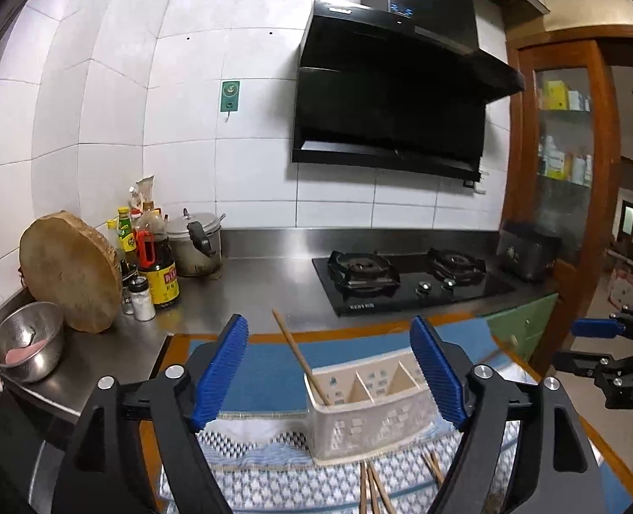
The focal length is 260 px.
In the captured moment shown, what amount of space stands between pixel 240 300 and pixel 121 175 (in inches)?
24.36

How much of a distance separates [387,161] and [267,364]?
2.865 ft

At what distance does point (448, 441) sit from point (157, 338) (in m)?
0.636

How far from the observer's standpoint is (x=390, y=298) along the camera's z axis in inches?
30.87

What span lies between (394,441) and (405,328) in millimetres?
342

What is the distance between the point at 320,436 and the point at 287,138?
0.967m

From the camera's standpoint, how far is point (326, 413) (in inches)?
8.94

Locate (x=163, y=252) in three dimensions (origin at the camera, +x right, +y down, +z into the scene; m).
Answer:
(-0.419, -0.009, 0.629)

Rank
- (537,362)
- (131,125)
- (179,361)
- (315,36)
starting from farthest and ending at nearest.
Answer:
(537,362) > (131,125) > (315,36) > (179,361)

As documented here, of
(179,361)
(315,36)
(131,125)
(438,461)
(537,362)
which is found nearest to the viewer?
(438,461)

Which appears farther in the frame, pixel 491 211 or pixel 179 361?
pixel 491 211

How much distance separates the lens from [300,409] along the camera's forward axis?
373 mm

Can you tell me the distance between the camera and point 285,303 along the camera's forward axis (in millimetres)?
739

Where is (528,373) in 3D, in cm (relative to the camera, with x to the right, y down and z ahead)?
(45.2, 25.9, 38.4)

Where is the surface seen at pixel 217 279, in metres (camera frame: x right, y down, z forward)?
(-0.338, 0.077, 0.851)

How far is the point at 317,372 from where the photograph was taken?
282 mm

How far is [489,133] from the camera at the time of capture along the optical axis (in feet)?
3.486

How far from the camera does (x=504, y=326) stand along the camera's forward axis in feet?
2.553

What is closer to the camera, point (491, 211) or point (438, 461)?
point (438, 461)

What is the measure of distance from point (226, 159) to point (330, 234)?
0.524 metres

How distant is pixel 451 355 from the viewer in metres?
0.083

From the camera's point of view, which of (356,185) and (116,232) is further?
(356,185)

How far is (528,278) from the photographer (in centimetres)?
87.7
